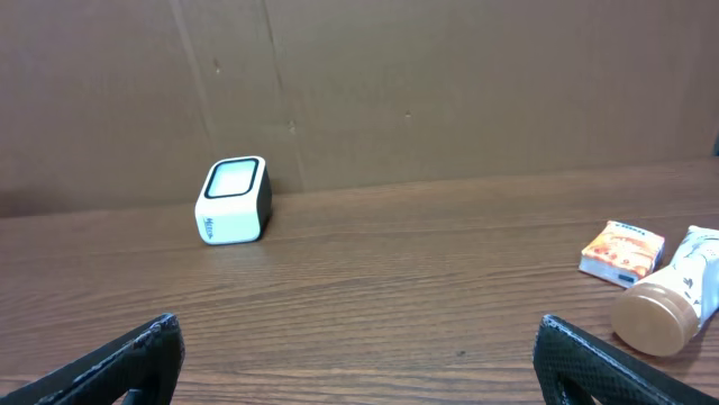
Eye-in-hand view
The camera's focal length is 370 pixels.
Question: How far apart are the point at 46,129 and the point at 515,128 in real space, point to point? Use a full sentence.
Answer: The Euclidean distance from the point at 46,129 to the point at 515,128 measures 82.8 cm.

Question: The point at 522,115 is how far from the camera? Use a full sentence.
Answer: Looking through the camera, the point at 522,115 is about 57.1 cm away.

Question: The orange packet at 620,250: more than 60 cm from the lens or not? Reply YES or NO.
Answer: NO.

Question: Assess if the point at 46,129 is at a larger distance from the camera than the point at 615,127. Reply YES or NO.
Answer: YES.

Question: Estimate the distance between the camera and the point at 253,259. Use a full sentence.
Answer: The point at 253,259 is at a depth of 47.9 cm.

